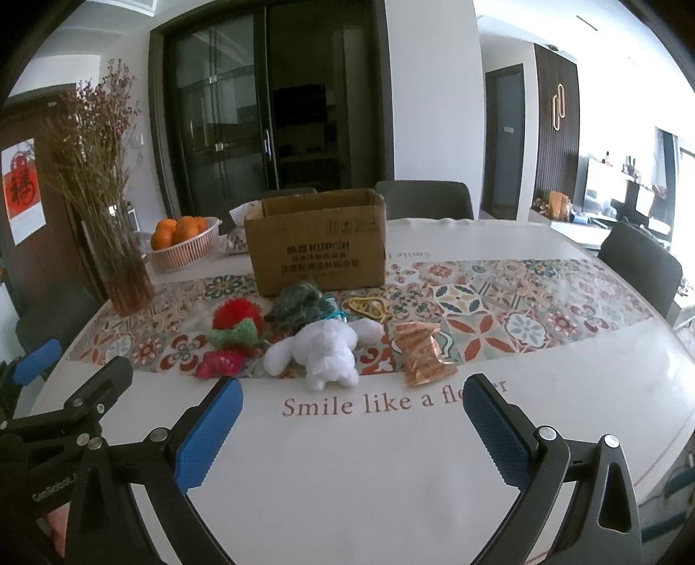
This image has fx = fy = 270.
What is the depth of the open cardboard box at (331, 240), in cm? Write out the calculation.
True size ~ 23.3 cm
Edges: (248, 250), (386, 235)
Apparent size = sqrt((386 - 248)**2 + (250 - 235)**2) = 139 px
Distance = focal length * true size / apparent size = 270 * 23.3 / 139 = 45.3 cm
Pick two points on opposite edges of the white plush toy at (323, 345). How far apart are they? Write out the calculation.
True size ~ 8.5 cm
Edges: (323, 319), (323, 388)
Apparent size = 388 - 319 = 69 px
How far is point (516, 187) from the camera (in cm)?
252.2
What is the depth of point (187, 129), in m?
1.311
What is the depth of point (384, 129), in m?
1.340
